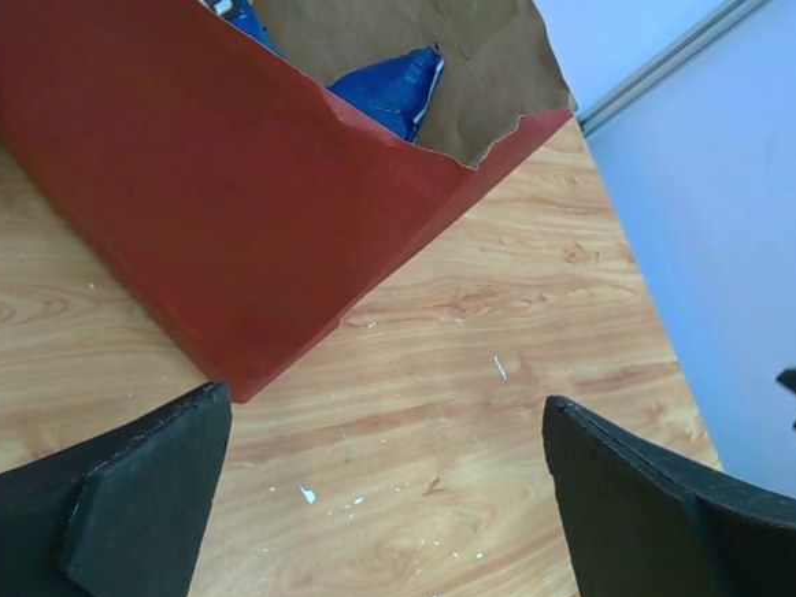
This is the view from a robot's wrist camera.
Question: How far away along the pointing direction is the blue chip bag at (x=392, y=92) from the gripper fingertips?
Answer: roughly 210 millimeters

